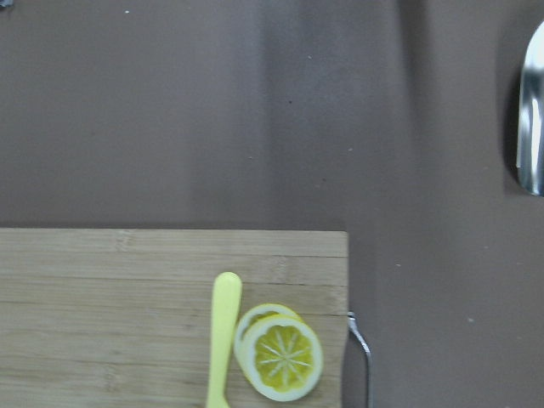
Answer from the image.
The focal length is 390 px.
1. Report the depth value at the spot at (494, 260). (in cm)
31.3 centimeters
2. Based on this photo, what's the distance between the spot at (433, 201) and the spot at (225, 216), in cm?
17.5 centimeters
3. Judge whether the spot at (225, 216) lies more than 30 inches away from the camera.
no
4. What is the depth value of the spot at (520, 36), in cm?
33.1 centimeters
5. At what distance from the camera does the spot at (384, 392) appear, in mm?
309 millimeters
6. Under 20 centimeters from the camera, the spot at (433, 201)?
no
